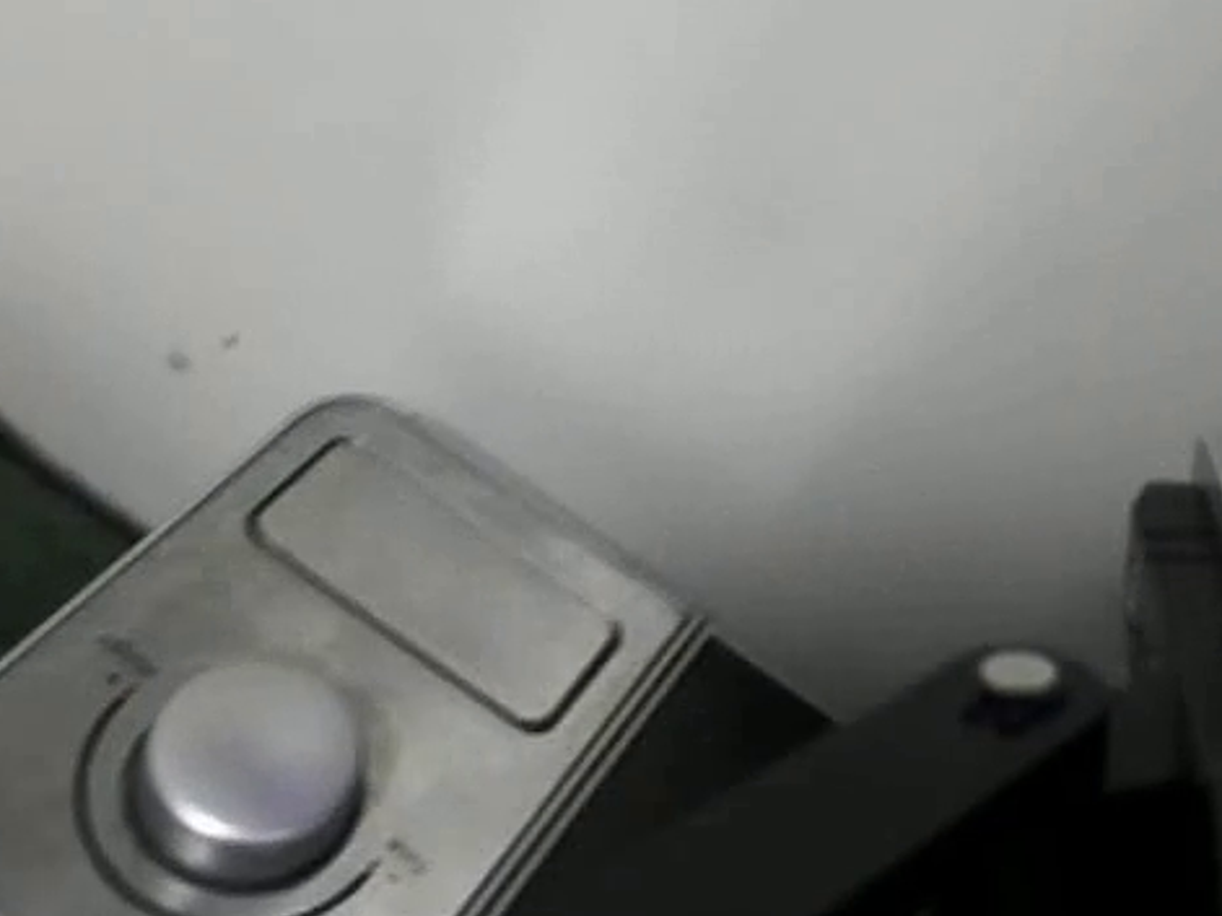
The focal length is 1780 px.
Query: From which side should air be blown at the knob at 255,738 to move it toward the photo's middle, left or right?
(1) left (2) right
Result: (1) left
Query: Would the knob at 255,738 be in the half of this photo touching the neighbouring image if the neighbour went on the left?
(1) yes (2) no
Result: (1) yes
